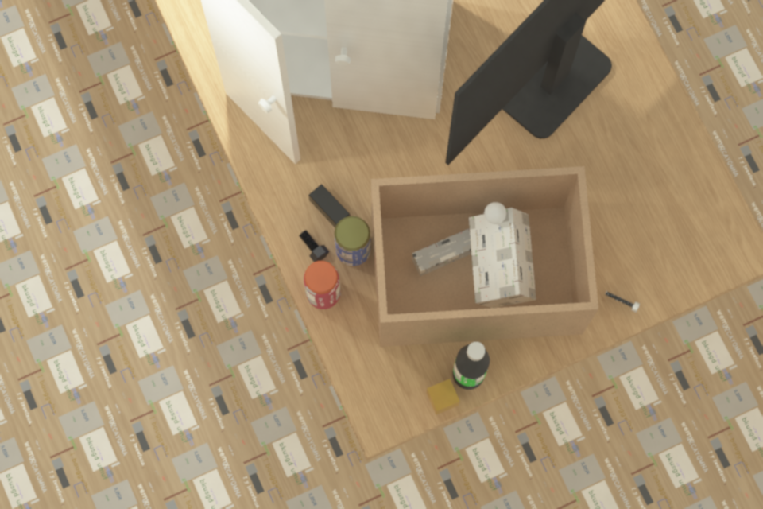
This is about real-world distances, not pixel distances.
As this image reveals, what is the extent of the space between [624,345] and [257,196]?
1.122 metres

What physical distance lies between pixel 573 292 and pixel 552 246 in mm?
103

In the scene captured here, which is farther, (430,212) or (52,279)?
(52,279)

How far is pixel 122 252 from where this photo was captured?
12.406 feet

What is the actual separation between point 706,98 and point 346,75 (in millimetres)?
1316

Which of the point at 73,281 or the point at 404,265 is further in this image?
the point at 73,281

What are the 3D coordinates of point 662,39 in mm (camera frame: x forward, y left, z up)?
(3920, -696, 533)

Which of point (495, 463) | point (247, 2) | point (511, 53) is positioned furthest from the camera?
point (495, 463)

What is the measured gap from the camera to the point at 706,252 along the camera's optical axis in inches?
118.12

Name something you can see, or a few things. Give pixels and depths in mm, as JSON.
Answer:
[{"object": "bolt", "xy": [628, 303], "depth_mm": 2962}, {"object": "box", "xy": [502, 260], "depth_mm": 2858}]

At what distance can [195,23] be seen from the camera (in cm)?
311.2

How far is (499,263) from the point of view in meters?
2.860

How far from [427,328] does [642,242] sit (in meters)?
0.479

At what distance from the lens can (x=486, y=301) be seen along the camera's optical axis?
2.862m

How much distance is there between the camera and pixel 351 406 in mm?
2925

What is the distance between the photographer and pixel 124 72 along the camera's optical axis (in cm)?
389.4

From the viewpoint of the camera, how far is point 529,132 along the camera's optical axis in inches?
120.21

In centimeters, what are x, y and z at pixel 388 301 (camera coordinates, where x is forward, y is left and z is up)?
(297.2, -1.3, -8.7)
